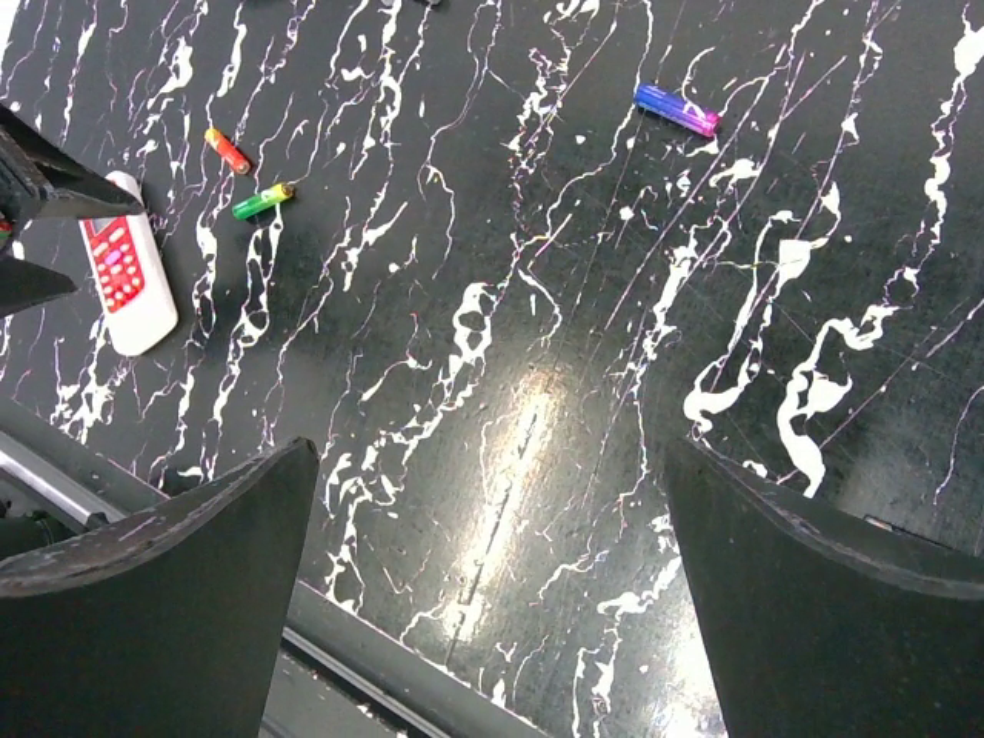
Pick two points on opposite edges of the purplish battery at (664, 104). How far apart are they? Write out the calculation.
Physical size ~ 4.4 cm
Edge pixels: (636, 92), (717, 129)
Apparent size = sqrt((717 - 636)**2 + (129 - 92)**2) = 89 px
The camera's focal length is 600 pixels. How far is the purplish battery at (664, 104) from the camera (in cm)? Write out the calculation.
Depth = focal length * physical size / apparent size = 600 * 4.4 / 89 = 29.7 cm
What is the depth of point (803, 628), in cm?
8.3
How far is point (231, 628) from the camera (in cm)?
10.2
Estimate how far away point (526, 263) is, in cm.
31.9
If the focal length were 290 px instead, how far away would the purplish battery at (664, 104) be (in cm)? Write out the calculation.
Depth = focal length * physical size / apparent size = 290 * 4.4 / 89 = 14.3 cm
